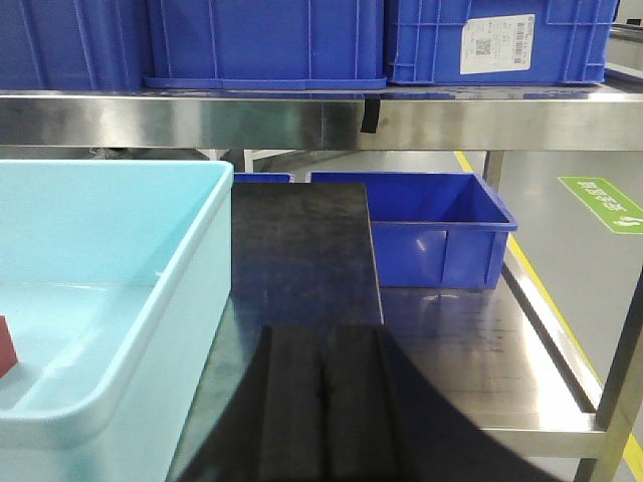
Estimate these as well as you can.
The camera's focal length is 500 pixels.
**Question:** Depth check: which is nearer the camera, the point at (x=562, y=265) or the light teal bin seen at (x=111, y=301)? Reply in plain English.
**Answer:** The light teal bin seen at (x=111, y=301) is closer.

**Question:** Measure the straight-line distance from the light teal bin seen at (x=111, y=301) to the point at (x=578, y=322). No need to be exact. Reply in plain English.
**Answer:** About 1784 mm, straight-line.

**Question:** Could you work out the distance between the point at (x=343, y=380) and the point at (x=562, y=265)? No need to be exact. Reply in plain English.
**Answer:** Straight line: 2277 mm.

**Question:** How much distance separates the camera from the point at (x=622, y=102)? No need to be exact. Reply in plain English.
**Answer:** The depth is 543 mm.

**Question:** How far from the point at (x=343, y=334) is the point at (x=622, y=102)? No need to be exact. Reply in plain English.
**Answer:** Approximately 564 mm.

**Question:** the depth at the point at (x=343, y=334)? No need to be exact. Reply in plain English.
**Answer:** Roughly 107 mm from the viewpoint.

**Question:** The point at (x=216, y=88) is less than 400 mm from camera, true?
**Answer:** nope

